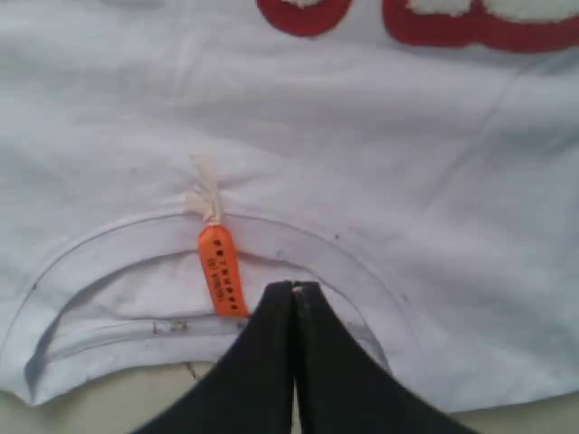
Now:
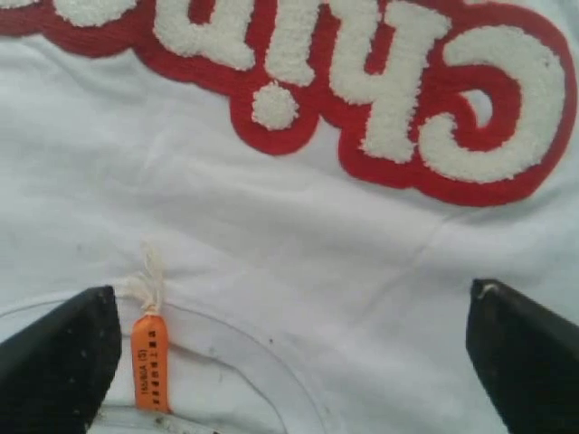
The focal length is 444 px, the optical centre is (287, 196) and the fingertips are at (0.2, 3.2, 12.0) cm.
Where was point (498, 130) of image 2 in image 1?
out of view
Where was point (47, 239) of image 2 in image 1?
[101, 166]
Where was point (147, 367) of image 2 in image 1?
[219, 275]
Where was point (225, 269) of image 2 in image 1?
[278, 171]
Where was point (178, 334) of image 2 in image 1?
[243, 241]
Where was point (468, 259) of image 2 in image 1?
[548, 116]
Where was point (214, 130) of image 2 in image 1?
[244, 22]
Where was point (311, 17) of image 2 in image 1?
out of view
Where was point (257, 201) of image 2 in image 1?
[300, 92]
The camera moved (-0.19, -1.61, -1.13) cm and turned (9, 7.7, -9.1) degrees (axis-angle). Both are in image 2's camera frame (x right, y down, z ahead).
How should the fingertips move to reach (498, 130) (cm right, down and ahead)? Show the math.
Same point in image 1: out of view, so can't triangulate
Depth ≈ 19.3 cm
Right of the camera ≈ 9.0 cm
Down from the camera ≈ -2.9 cm
From the fingertips = (right, down, depth) - fingertips = (9.0, -2.9, 19.3) - (0.2, 3.2, 12.0) = (8.8, -6.1, 7.3) cm
Would the fingertips close on that exact spot? no
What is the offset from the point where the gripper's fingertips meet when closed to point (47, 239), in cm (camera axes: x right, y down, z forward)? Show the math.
Same point in image 1: (101, 166)
Lens distortion: small
Without the rotation = (101, 166) rotated by (-9, -7.7, 9.1) degrees = (29, 200)
Disparity in y = 200 - 239 = -39 px
Pixels from centre = 200 - 196 = 4 px
Depth = (focal length * move down - pixels from centre * move ahead) / disparity = (444 * (-1.61) - 4 * (-1.13)) / (-39) = (-714.84 - (-4.52)) / (-39) = -710.32 / (-39) = 18.2 cm
Right of the camera ≈ -9.7 cm
Down from the camera ≈ 1.7 cm
From the fingertips = (right, down, depth) - fingertips = (-9.7, 1.7, 18.2) - (0.2, 3.2, 12.0) = (-9.9, -1.5, 6.2) cm
Would the fingertips close on that exact spot? no
